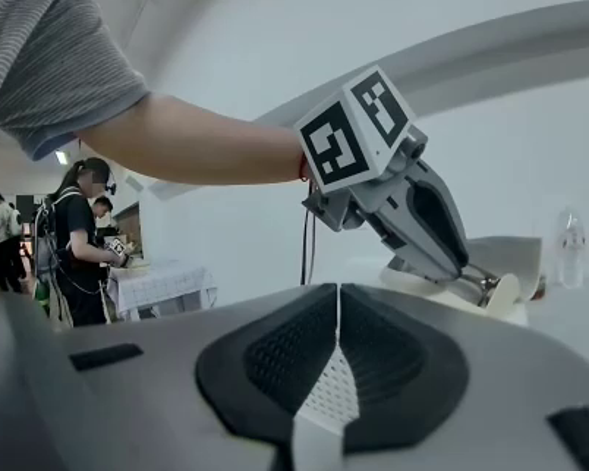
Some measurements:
[request] depth of the surface at (254, 278)
[reply] 47.1 in
[request] Determine whether the surface at (463, 34) is positioned farther from the camera than the surface at (378, 132).
[reply] yes
[request] Which one's further back, the surface at (298, 194) or the surface at (229, 273)?
[reply] the surface at (229, 273)
[request] Depth of the surface at (481, 272) from the viewer?
[reply] 7.1 in
[request] What's the camera depth reading for the surface at (346, 125)?
[reply] 5.0 in
[request] Please estimate how far the surface at (298, 194) lies from the surface at (229, 273).
[reply] 29.0 in
[request] how far is it the surface at (481, 272) to the surface at (378, 132)
[reply] 7.1 in
